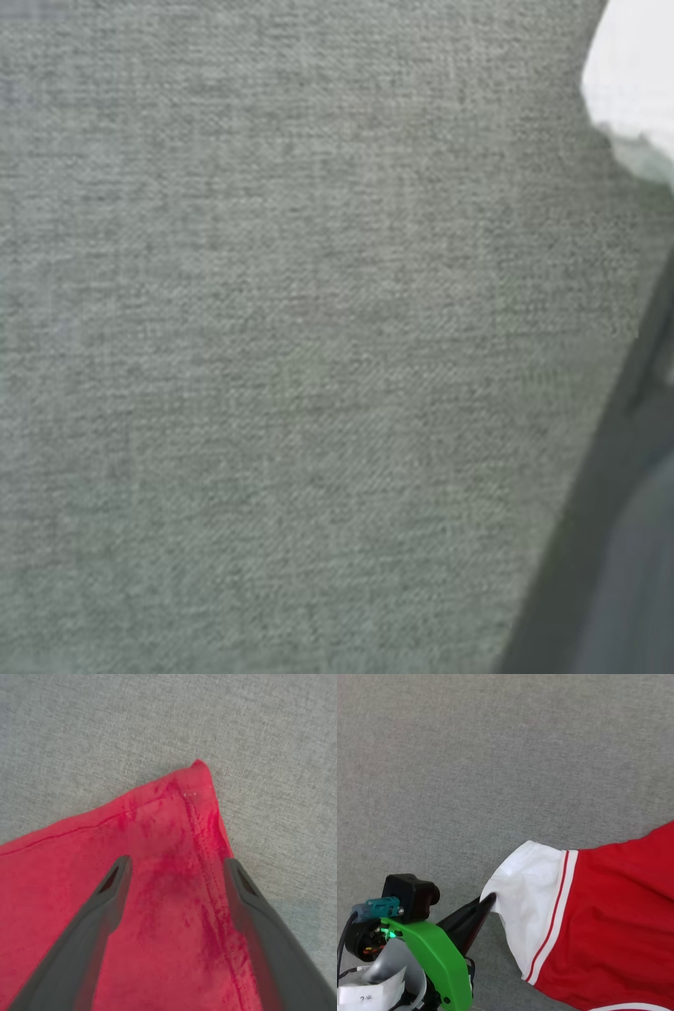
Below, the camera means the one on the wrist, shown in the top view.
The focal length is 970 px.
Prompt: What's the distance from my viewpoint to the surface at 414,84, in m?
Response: Close to 0.164 m.

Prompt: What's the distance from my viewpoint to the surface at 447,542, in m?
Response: Close to 0.163 m.

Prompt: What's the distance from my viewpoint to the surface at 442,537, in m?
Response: Close to 0.163 m.

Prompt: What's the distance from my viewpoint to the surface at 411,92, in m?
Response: Close to 0.164 m.

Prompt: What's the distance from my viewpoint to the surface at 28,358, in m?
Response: Close to 0.166 m.

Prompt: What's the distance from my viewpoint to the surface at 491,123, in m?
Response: Close to 0.163 m.

